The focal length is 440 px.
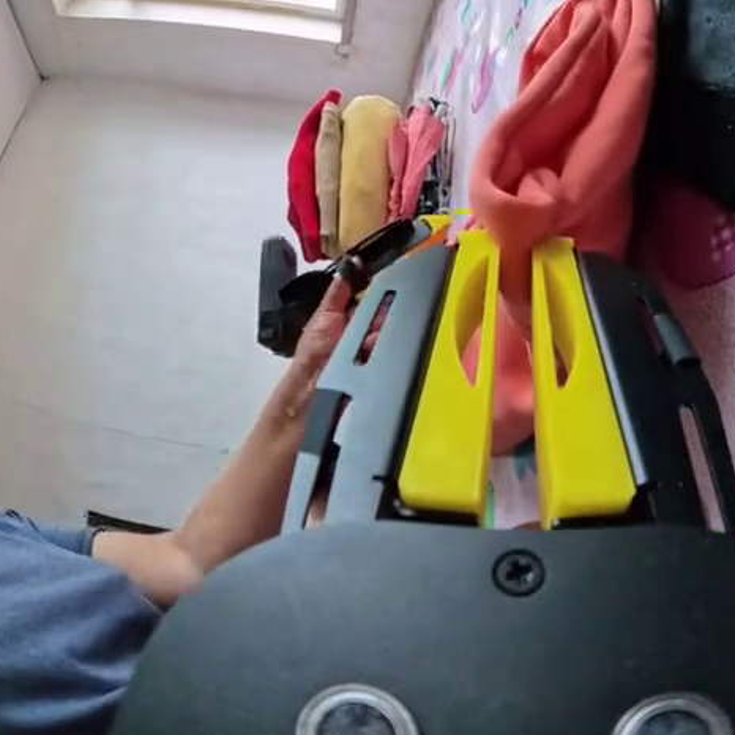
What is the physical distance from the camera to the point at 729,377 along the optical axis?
0.676 ft

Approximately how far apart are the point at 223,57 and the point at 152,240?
4.109ft

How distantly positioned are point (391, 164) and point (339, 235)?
0.718 feet

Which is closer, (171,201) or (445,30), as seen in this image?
(445,30)

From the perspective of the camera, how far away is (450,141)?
1.017m

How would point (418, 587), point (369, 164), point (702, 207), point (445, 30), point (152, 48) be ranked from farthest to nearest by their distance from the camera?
1. point (152, 48)
2. point (445, 30)
3. point (369, 164)
4. point (702, 207)
5. point (418, 587)

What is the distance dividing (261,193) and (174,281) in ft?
2.601

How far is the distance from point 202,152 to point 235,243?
0.713 m

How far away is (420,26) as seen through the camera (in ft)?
6.804

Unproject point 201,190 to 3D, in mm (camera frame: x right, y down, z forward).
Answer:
(-1150, -1065, 2740)

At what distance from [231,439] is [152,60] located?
97.46 inches

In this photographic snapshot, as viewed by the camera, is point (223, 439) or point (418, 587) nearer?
point (418, 587)

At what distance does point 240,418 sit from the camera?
2619 mm

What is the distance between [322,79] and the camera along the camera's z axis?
8.476ft

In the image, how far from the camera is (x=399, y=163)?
100.5cm

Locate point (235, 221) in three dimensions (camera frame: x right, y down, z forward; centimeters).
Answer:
(-87.9, -87.0, 275.5)

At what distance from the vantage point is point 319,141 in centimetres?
106.0

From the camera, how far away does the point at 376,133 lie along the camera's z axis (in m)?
1.018

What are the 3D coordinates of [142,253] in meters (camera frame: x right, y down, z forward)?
(-1.451, -0.608, 2.659)

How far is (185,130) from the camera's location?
2750 mm

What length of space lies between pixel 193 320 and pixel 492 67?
2364 mm

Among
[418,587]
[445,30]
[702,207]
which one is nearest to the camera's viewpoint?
[418,587]

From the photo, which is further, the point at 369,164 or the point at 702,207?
the point at 369,164
